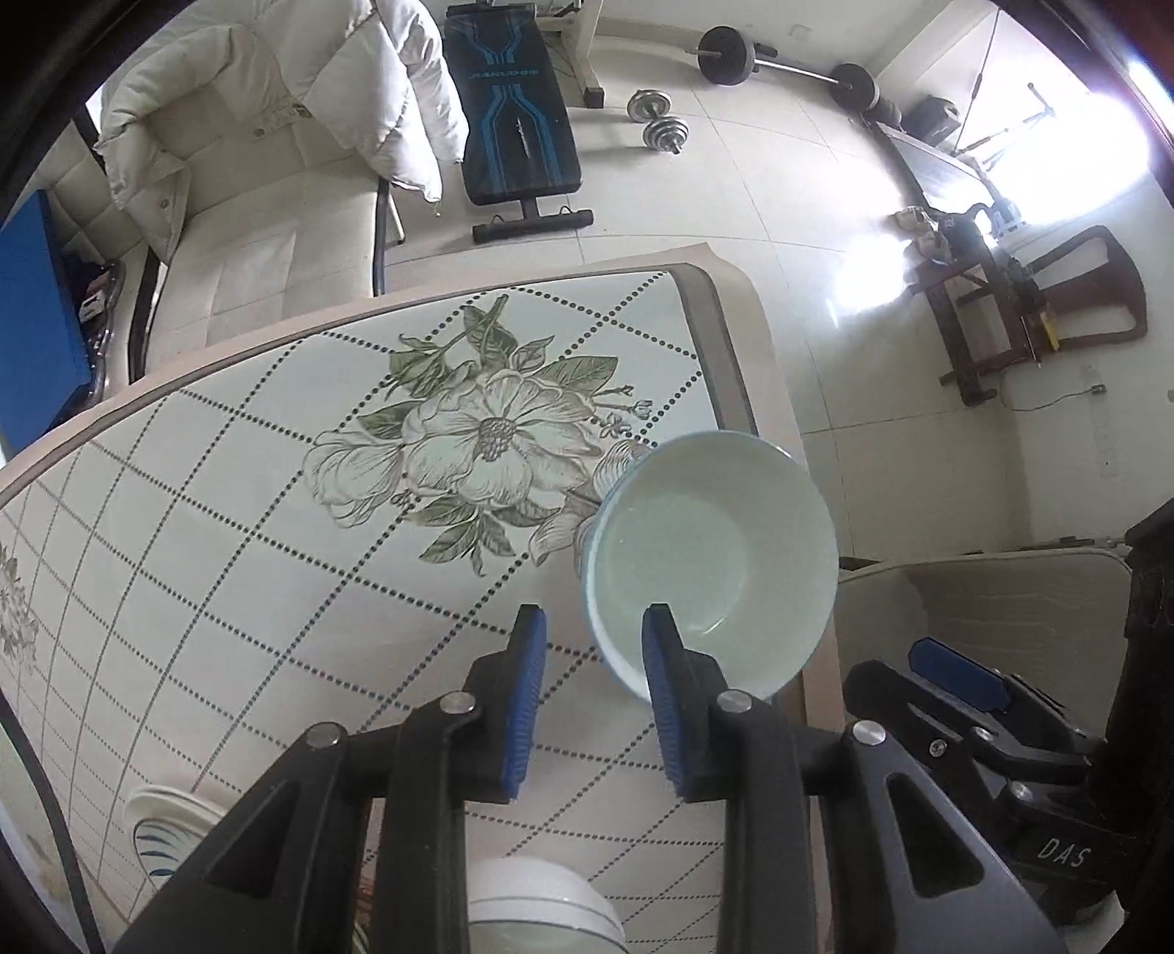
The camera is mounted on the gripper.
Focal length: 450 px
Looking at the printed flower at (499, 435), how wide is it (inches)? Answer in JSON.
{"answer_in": 2.6}
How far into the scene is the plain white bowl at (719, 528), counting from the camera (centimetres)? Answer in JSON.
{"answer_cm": 22.2}
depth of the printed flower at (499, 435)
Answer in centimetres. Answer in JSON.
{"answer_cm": 21.0}
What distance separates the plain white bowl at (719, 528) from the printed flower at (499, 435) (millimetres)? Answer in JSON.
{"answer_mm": 119}
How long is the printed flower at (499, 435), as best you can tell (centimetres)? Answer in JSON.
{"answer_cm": 9.3}
